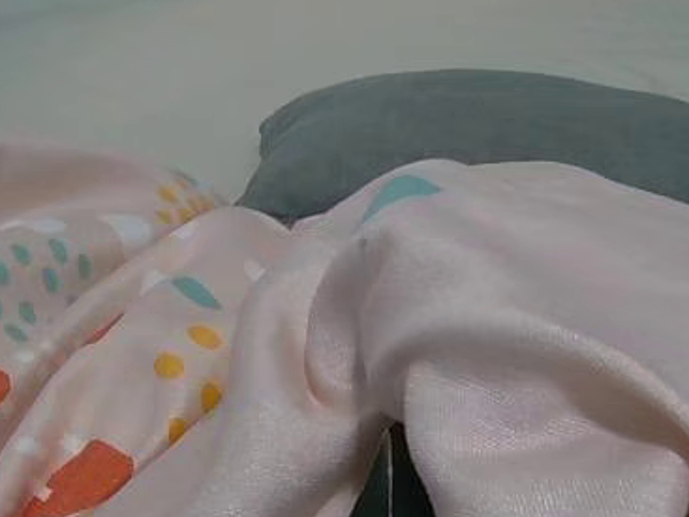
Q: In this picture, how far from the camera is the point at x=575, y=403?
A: 7.5 cm, roughly.
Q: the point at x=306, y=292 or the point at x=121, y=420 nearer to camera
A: Should be the point at x=306, y=292.
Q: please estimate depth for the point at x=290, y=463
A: Approximately 9.3 cm.
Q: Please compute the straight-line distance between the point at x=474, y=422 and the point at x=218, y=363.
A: Just about 8.7 cm.
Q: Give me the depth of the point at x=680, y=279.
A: Around 9.8 cm.
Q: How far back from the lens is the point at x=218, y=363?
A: 15.5 cm, roughly.
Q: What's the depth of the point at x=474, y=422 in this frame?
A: Looks like 7.7 cm.
